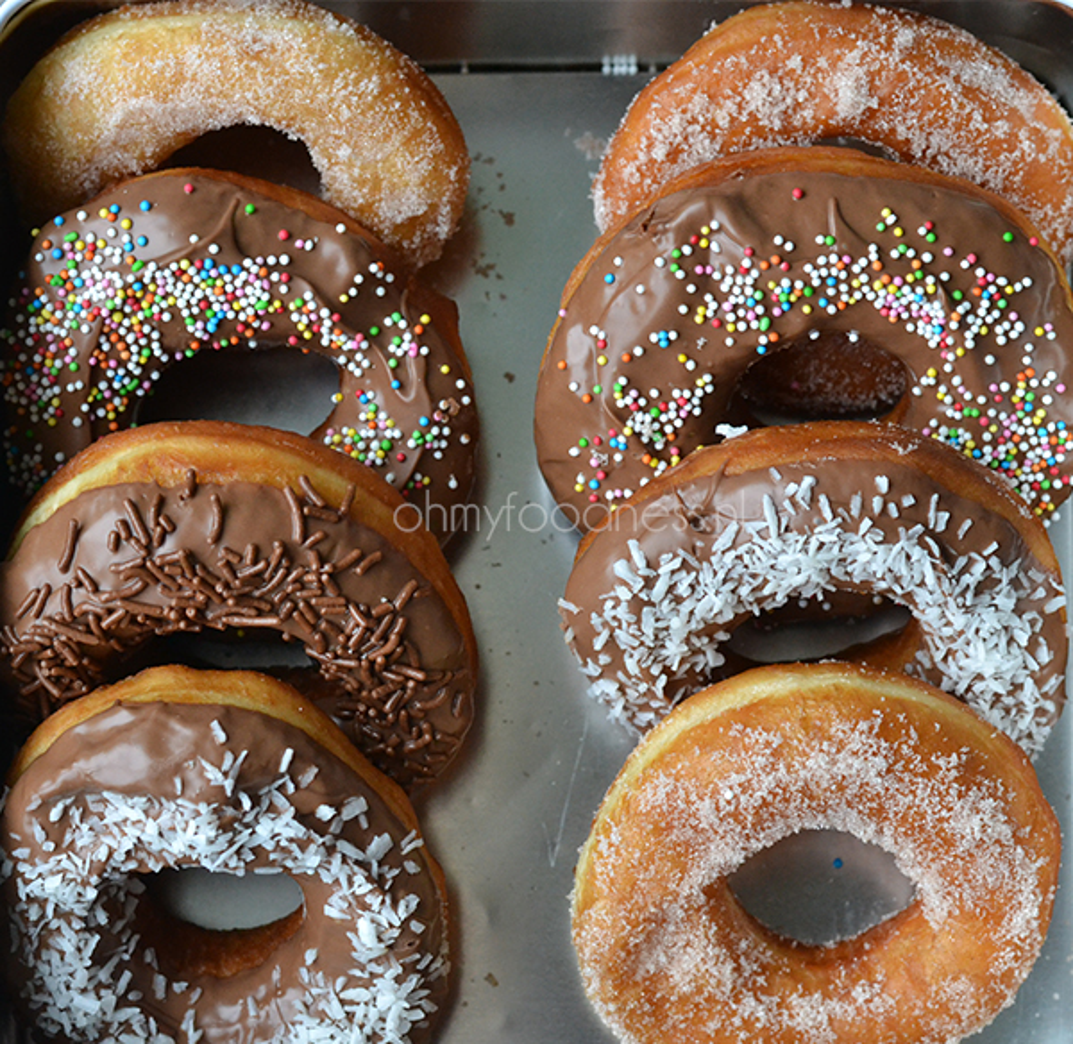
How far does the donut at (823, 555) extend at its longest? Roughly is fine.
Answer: 88 mm.
